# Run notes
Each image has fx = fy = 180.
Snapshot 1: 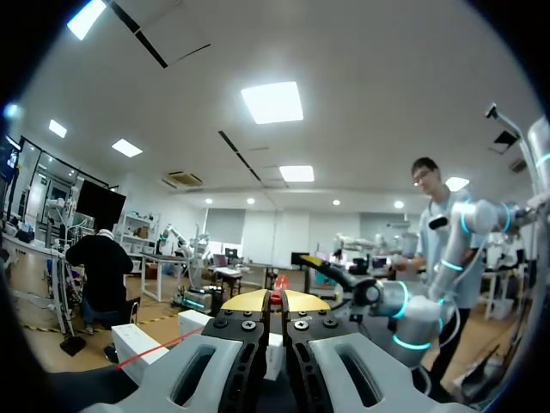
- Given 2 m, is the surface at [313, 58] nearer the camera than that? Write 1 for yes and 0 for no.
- 1
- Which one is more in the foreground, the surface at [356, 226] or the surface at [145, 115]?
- Closer: the surface at [145, 115]
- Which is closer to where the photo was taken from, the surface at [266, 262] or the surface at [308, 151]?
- It's the surface at [308, 151].
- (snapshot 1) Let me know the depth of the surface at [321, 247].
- I'd say 5.1 m.
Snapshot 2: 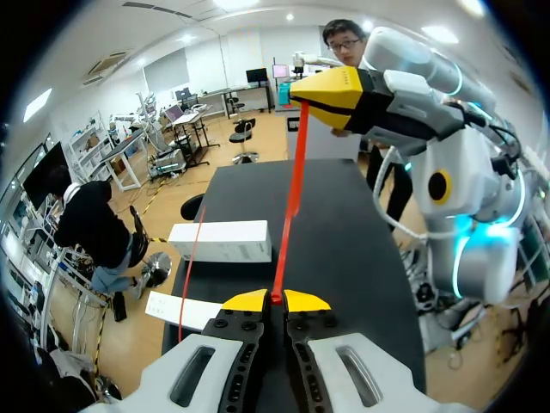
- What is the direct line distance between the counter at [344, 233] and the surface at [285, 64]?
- I'd say 4.6 m.
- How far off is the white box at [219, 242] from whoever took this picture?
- The depth is 0.4 m.
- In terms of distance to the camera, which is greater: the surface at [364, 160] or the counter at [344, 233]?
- The more distant is the surface at [364, 160].
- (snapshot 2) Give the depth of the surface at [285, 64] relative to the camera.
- Roughly 3.3 m.
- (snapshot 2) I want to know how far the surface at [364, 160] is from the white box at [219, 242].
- I'd say 2.5 m.
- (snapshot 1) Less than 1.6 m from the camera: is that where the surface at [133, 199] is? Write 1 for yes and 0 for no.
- 0
